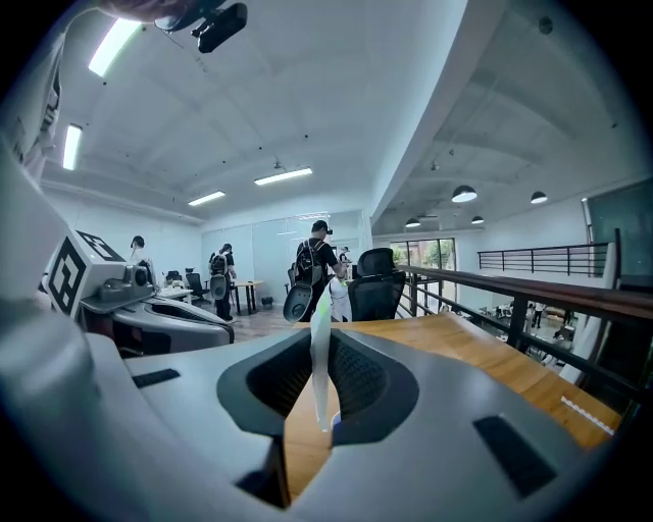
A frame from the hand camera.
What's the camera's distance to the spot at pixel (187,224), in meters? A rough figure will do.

It's roughly 4.05 meters from the lens.

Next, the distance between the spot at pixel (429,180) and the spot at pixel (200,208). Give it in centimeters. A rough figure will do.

Straight line: 749 centimeters.

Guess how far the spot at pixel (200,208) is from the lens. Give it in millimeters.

Depth: 4257 millimeters.

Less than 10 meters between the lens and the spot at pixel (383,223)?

yes

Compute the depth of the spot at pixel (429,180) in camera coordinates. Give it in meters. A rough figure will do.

3.96 meters from the camera.

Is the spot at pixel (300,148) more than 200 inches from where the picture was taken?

no

